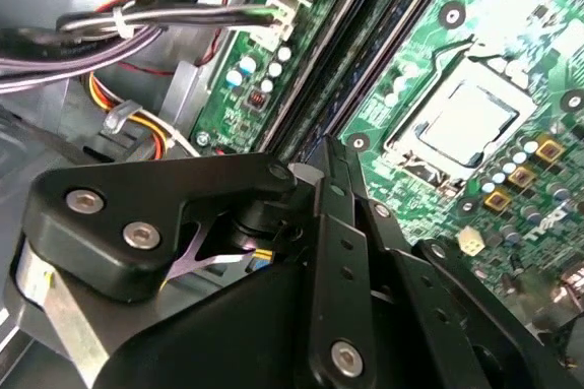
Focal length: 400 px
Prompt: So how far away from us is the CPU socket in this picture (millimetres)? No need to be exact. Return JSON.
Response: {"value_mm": 203}

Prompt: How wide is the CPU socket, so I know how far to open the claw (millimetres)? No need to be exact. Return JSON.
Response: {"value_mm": 55}

